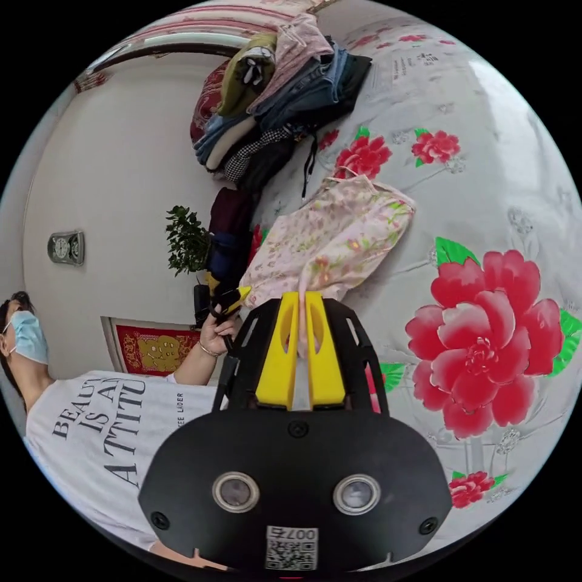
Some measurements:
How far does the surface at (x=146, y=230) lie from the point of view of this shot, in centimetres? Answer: Maybe 121.4 centimetres.
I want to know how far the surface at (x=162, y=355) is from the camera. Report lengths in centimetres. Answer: It's roughly 207.8 centimetres from the lens.
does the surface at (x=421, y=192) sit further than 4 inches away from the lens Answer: yes
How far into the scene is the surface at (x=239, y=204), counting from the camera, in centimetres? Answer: It's 90.8 centimetres away.
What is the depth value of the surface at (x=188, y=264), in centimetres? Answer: 120.4 centimetres from the camera.
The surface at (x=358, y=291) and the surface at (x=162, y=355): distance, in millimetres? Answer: Approximately 2885 millimetres.
